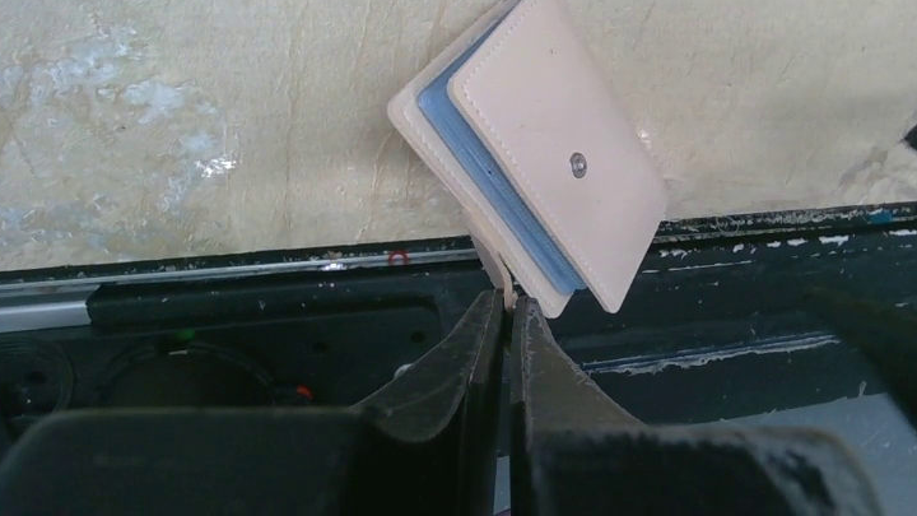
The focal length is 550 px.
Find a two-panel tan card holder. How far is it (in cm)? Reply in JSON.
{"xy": [506, 115], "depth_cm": 16.6}
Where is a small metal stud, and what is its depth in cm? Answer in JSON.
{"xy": [577, 159], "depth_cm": 18.7}
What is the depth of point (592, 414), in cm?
7.3
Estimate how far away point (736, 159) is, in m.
0.255
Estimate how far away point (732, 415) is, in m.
0.314
